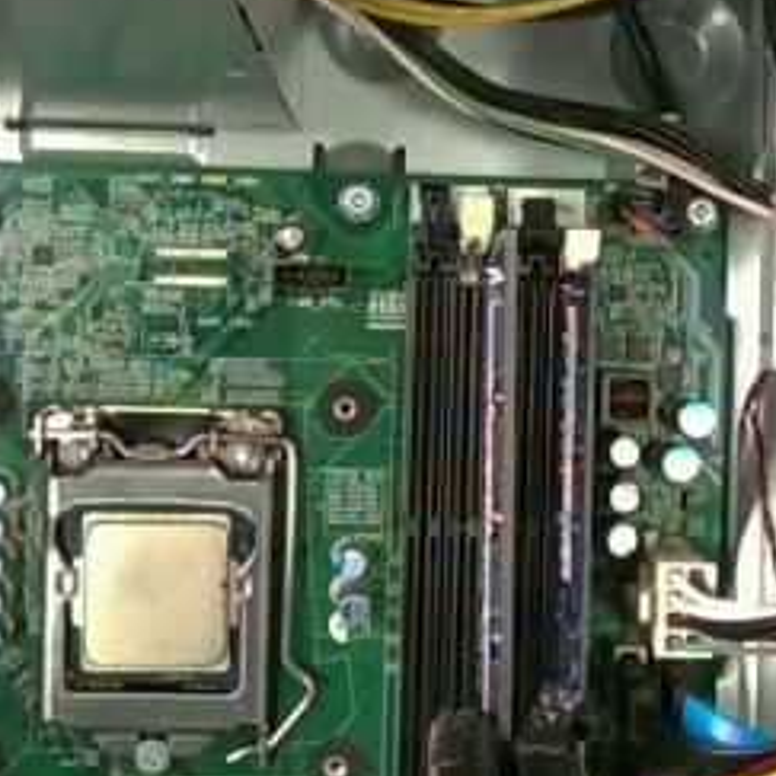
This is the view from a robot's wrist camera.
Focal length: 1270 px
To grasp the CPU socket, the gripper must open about 5 cm.
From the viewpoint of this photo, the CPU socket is 26 cm away.
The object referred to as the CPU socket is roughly 7 cm long.
